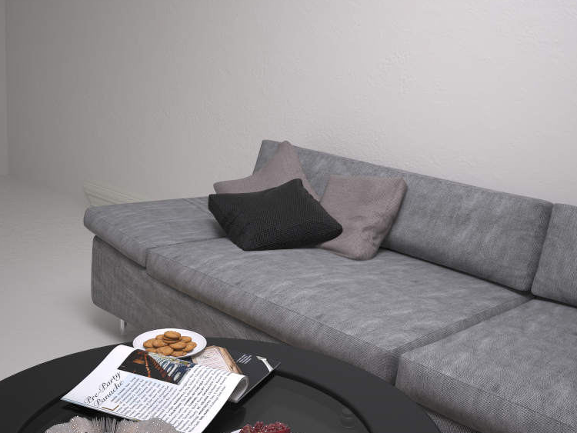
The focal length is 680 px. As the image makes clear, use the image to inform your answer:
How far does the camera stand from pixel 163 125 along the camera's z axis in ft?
14.1

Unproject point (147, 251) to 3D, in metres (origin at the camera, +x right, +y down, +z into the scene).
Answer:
(-0.50, 0.13, 2.50)

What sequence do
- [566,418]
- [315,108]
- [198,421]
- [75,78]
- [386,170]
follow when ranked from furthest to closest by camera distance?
[75,78], [315,108], [386,170], [566,418], [198,421]

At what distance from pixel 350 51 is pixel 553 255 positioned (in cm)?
146

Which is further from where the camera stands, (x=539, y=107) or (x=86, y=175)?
(x=86, y=175)

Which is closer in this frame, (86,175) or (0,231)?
(0,231)

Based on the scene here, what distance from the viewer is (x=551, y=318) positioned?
205 cm

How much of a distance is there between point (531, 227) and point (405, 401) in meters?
1.07

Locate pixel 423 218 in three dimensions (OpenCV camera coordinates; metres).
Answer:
(0.51, 0.01, 2.55)

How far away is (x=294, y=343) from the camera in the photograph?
6.51 ft

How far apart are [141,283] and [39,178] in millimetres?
3308

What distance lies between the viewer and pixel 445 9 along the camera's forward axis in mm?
2819

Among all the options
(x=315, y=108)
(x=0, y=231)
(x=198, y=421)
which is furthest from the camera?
(x=0, y=231)

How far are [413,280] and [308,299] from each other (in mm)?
446

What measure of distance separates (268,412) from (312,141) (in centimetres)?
219

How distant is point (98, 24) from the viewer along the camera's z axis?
15.3ft

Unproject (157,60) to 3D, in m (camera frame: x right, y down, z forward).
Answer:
(-0.79, -0.95, 4.27)

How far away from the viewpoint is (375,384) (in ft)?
4.99

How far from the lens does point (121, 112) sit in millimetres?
4602

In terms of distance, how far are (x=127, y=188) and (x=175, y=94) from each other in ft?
2.70

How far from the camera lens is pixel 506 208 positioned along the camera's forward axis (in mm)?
2327

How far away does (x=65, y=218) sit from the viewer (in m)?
4.61

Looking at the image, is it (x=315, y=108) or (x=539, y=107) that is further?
(x=315, y=108)
